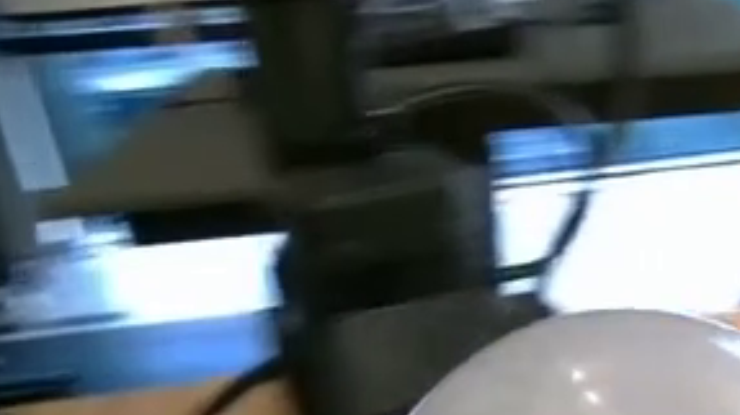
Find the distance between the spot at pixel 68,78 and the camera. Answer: 296.3 centimetres
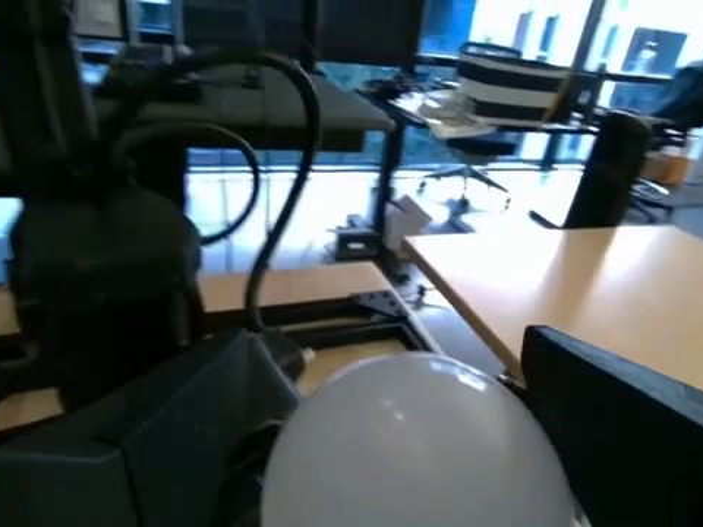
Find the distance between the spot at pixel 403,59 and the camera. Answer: 307.5 centimetres
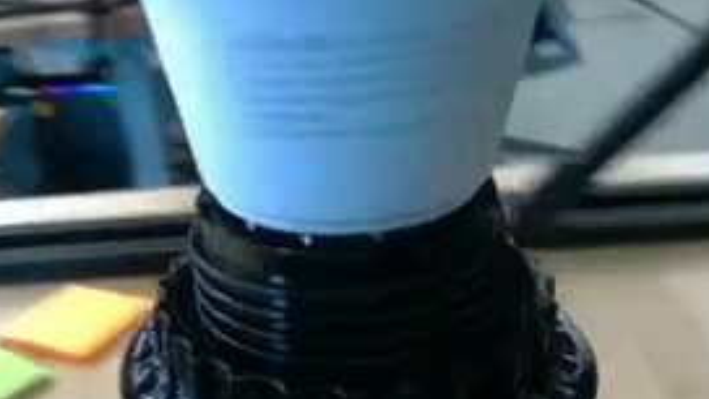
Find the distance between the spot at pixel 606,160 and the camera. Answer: 60.1 centimetres
